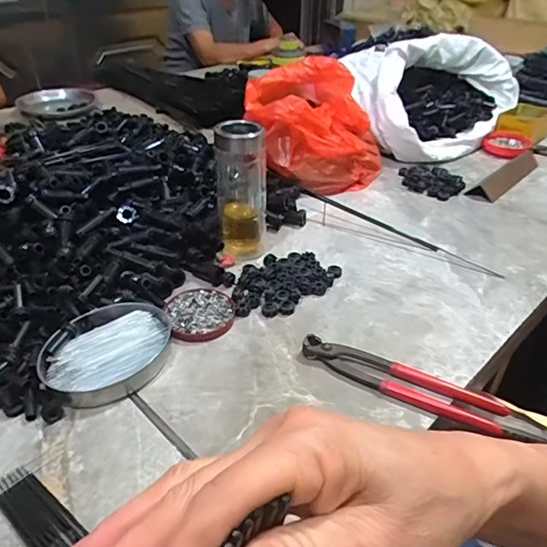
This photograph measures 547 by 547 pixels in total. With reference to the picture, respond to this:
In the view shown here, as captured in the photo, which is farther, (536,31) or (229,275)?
(536,31)

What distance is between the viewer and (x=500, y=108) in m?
1.028

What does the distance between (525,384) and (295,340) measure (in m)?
0.527

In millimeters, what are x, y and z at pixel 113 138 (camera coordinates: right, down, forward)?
(-305, -257, 920)

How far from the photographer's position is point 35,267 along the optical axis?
0.558 metres

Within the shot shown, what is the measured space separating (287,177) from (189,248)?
24.9cm

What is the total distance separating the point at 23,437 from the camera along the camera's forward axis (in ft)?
1.413

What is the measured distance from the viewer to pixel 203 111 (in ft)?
3.547

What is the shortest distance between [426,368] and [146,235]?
0.389 meters

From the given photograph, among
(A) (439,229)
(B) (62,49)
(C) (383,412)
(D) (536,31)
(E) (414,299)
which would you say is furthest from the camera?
(B) (62,49)

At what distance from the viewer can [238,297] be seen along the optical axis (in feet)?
1.908

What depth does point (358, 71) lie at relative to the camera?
39.90 inches

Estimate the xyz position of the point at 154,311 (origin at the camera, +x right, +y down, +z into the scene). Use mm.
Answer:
(-135, 43, 549)

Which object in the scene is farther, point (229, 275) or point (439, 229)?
point (439, 229)

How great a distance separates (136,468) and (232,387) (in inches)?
4.64

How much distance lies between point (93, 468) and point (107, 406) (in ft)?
0.220

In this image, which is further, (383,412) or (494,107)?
(494,107)

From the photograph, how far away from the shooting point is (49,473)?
403mm

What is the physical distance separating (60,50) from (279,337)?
178.6 centimetres

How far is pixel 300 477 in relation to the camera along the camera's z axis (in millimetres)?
161

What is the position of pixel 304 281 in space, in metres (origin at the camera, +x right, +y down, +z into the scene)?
(0.038, 0.010, 0.602)

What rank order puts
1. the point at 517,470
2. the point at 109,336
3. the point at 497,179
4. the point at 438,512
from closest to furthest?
the point at 438,512
the point at 517,470
the point at 109,336
the point at 497,179

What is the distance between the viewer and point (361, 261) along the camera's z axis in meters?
0.663
